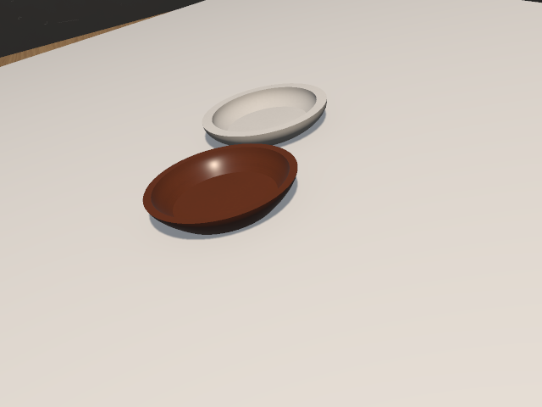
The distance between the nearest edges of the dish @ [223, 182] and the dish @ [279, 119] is 7 millimeters.
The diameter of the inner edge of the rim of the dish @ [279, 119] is 43 millimeters.
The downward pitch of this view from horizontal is 29°.
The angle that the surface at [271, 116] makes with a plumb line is 90°.
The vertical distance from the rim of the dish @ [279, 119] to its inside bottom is 7 millimeters.
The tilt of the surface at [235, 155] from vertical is 34°.
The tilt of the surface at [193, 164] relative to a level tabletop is 59°.
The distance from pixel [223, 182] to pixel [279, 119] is 51 millimeters.
